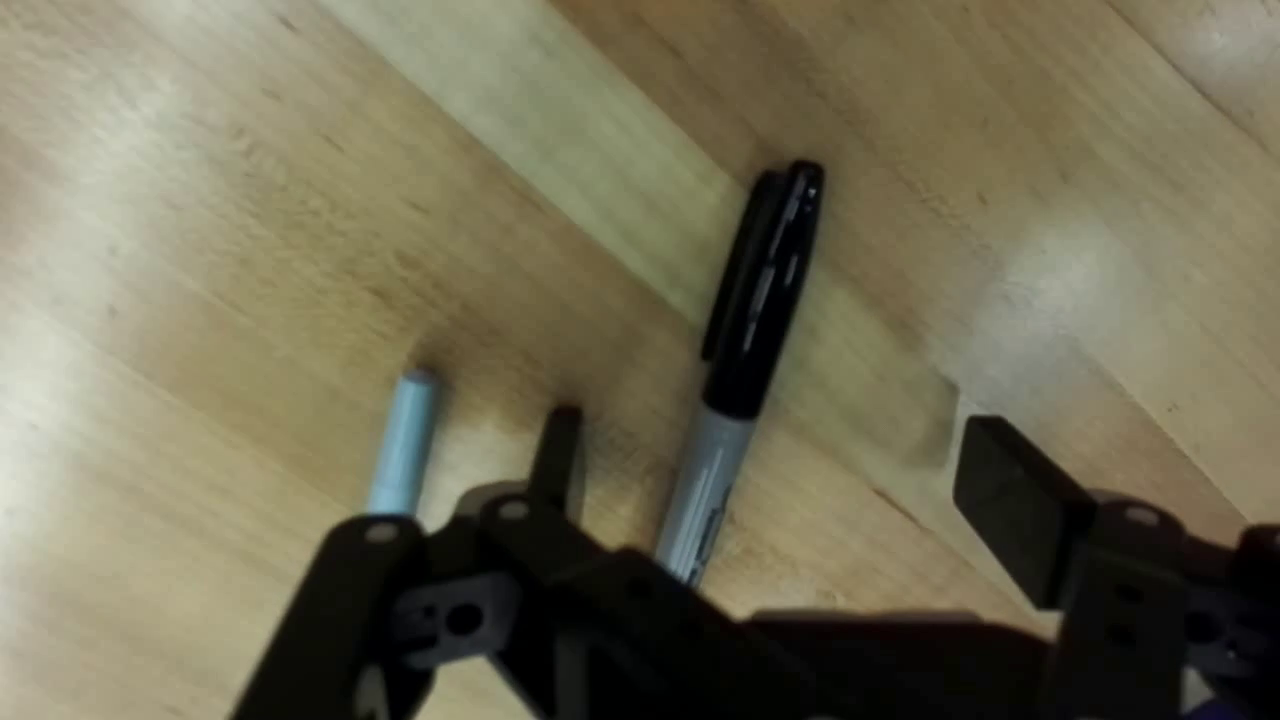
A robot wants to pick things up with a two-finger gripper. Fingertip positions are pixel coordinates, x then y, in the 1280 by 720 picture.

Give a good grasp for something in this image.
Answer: [[644, 347], [813, 383]]

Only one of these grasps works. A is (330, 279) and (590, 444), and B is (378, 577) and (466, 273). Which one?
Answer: B

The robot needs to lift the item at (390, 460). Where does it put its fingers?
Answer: [[330, 415], [487, 449]]

